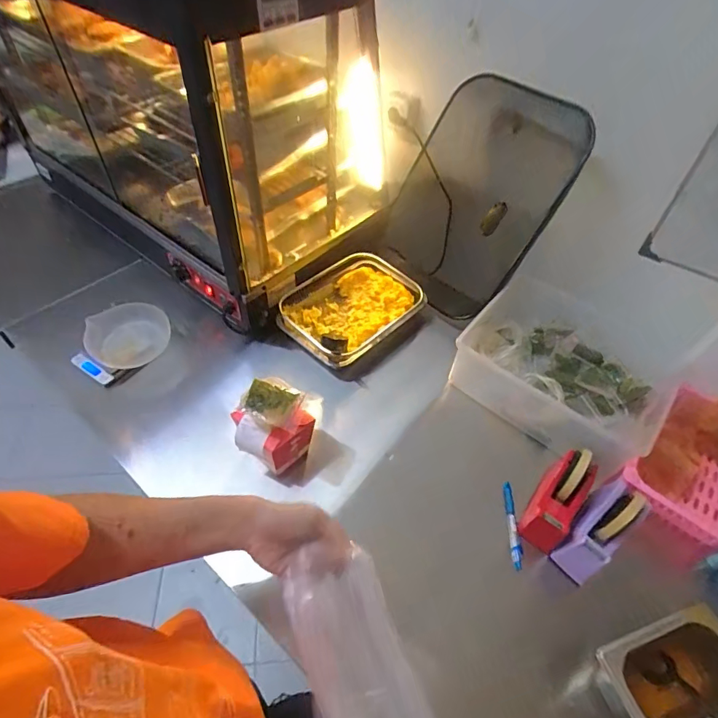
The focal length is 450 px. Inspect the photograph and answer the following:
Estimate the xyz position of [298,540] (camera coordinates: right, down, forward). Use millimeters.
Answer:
(-65, 195, 482)

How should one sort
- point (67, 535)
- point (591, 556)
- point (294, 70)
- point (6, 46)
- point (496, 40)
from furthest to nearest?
point (496, 40) > point (6, 46) > point (294, 70) > point (591, 556) > point (67, 535)

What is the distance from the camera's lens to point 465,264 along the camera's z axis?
46.97 inches

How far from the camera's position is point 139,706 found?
0.860 ft

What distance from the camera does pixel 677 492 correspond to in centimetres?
76.6

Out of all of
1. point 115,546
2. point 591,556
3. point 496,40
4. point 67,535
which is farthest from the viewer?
point 496,40

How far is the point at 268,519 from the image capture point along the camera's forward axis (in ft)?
1.56

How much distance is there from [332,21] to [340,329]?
0.55 metres

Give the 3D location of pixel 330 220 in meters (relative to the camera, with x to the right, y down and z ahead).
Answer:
(-0.069, -0.332, 1.079)

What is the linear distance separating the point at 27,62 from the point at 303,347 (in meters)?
0.82

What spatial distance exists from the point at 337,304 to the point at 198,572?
3.077 ft

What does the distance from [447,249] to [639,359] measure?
51.7cm

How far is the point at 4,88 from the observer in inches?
42.42

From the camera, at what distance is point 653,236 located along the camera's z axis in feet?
2.60

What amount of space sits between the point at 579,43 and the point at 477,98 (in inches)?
19.00

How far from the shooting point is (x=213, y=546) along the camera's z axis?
0.46 m

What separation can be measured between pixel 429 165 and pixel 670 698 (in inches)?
42.44

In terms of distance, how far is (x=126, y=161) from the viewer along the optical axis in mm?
1011

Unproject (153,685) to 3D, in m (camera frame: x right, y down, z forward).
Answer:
(-0.130, 0.207, 0.284)

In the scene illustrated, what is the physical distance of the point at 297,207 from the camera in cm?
98.3

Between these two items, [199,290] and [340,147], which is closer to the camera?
[199,290]

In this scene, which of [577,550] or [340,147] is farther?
[340,147]

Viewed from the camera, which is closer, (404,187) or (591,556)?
(591,556)
